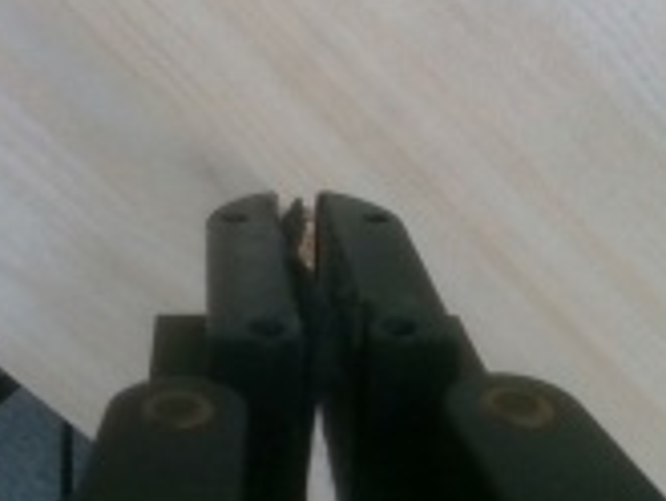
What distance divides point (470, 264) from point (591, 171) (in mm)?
31

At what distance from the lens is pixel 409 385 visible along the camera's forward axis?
0.078 meters

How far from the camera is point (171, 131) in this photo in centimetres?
17.9

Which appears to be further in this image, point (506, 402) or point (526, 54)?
point (526, 54)

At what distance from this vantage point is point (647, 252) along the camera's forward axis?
0.199 m

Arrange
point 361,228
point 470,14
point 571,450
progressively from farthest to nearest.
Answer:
point 470,14 → point 361,228 → point 571,450

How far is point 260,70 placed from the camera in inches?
6.92

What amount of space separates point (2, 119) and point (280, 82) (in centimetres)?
5.8

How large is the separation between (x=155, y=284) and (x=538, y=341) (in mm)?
87

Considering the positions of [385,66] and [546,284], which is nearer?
[385,66]

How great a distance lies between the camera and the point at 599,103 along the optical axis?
0.184 meters

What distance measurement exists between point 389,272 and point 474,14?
0.331 ft

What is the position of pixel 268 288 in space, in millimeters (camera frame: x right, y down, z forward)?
(-7, 4, 87)

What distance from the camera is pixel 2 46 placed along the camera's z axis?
0.169 meters

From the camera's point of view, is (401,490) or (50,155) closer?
(401,490)

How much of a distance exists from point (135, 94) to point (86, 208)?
27mm

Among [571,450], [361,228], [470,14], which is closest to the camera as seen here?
[571,450]

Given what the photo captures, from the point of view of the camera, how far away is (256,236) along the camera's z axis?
0.100 m

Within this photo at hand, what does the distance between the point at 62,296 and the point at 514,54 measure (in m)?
0.109

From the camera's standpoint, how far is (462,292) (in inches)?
7.85

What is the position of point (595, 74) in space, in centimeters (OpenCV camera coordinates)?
(5.2, -3.5, 18.2)

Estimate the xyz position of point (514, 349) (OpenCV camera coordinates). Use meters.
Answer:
(0.040, 0.022, 0.206)

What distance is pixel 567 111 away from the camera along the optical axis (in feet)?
0.606
